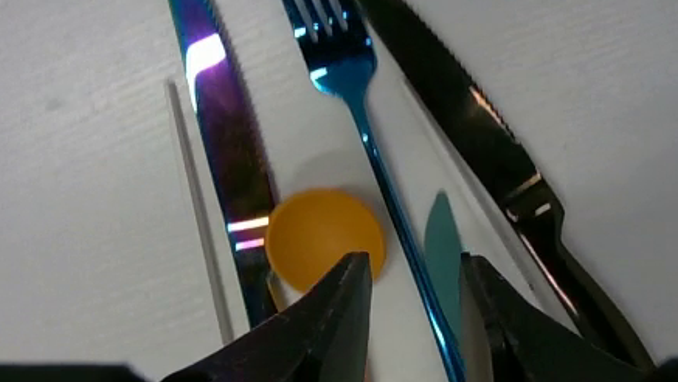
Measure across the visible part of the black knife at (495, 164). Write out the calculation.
True size ≈ 1.9 cm
Opposite edges: (476, 178), (522, 146)
Apparent size = sqrt((522 - 476)^2 + (178 - 146)^2) = 56 px
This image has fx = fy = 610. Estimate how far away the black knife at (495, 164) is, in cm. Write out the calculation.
Distance from the camera = focal length * true size / apparent size = 610 * 1.9 / 56 = 20.7 cm
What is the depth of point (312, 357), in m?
0.083
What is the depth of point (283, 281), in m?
0.221
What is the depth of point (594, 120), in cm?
21.1
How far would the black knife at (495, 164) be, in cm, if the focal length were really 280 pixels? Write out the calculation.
Distance from the camera = focal length * true size / apparent size = 280 * 1.9 / 56 = 9.5 cm
